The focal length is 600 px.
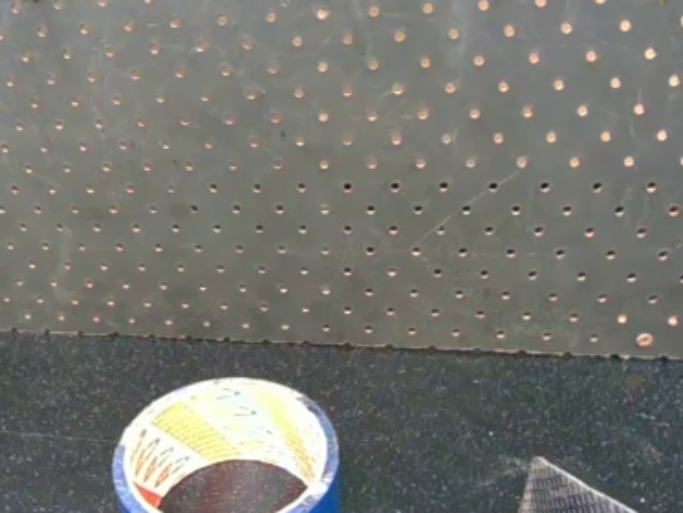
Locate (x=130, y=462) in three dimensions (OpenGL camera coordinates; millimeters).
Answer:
(-84, -82, -226)

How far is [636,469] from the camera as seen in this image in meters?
0.296

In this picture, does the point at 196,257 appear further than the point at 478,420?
Yes

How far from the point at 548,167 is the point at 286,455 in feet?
0.648

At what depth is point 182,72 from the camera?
0.319 meters

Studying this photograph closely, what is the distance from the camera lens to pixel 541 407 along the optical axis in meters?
0.332

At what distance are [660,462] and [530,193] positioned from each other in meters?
0.144

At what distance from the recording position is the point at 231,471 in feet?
0.945

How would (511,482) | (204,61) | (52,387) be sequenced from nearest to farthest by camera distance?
(511,482)
(204,61)
(52,387)

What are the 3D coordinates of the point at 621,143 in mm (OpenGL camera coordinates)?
(137, 55, -322)

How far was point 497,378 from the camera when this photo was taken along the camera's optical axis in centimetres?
35.3

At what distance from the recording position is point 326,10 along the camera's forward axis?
0.304 m

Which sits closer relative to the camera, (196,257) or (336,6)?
(336,6)

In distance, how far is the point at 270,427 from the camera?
27.5cm

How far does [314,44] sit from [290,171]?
0.220 ft

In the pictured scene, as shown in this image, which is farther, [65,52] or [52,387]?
[52,387]

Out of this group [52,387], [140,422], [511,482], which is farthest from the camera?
[52,387]

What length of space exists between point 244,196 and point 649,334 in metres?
0.241

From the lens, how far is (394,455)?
300 mm

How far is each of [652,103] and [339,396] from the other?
21.4 centimetres

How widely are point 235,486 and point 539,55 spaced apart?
0.254 metres

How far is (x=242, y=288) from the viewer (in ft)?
1.206

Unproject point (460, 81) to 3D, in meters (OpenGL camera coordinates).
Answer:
(0.058, 0.087, -0.314)
